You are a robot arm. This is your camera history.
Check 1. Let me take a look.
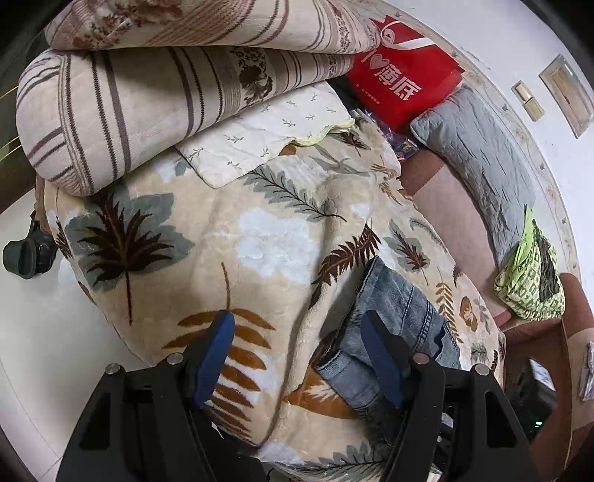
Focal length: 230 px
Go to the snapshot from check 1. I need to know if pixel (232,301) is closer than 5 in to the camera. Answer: No
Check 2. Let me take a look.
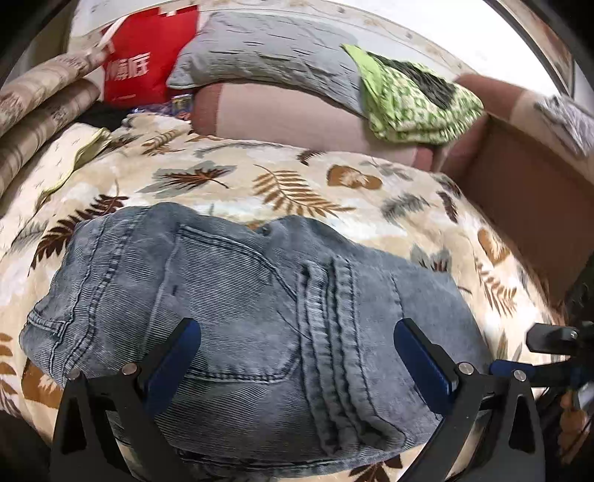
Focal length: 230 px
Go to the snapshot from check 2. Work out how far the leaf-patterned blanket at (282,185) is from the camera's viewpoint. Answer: About 14.4 in
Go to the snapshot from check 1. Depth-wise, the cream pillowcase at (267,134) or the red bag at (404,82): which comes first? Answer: The cream pillowcase
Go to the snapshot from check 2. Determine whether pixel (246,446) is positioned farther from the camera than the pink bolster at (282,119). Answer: No
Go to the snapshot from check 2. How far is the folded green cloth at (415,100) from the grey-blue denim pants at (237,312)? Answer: About 27.2 in
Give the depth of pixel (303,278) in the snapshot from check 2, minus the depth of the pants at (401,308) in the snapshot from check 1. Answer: -2.2 in
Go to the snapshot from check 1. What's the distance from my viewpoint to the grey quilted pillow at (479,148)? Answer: About 19.1 in
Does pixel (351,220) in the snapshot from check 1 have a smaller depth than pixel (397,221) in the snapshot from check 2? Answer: Yes
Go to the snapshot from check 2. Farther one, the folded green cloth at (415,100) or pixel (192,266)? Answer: The folded green cloth at (415,100)
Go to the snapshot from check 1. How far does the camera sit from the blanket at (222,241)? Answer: About 8.3 in
